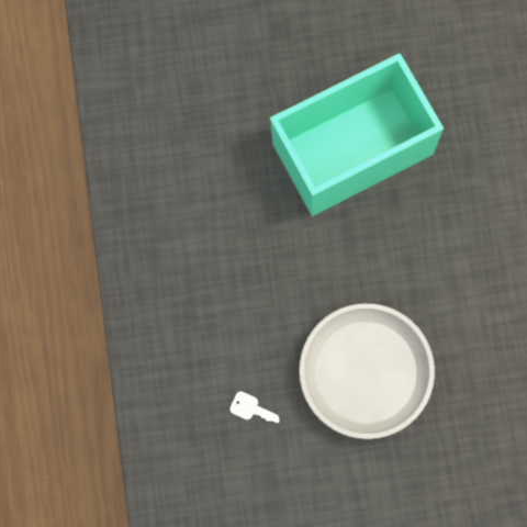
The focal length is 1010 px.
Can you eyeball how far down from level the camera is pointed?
78 degrees

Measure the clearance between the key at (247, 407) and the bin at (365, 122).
0.185 meters

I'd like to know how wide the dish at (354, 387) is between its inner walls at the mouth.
0.117 meters

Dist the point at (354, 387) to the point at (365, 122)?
0.265 meters

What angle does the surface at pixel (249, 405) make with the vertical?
89 degrees

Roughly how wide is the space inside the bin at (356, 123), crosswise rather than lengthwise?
0.074 meters

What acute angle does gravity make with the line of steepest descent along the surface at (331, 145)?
90 degrees

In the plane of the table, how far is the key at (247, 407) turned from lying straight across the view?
25 degrees

